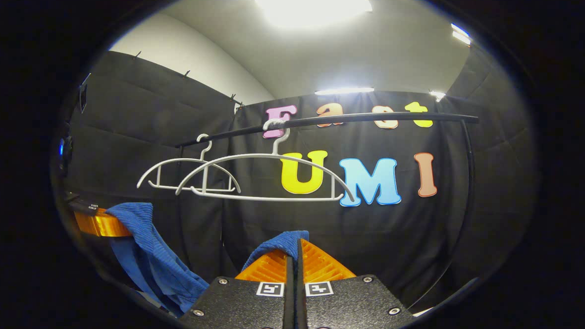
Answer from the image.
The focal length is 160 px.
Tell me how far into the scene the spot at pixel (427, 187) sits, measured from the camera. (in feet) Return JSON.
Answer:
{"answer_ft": 2.1}
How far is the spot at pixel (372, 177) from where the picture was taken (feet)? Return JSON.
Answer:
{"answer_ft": 2.6}
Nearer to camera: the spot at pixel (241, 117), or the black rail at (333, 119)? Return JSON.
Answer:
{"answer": "black rail at (333, 119)"}
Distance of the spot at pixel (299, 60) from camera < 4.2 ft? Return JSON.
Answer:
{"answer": false}
